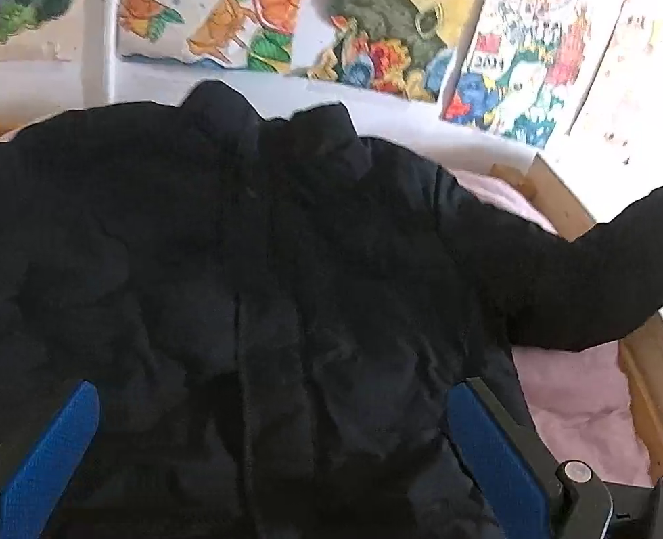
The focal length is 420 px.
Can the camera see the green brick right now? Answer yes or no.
no
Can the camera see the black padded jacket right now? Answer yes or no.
yes
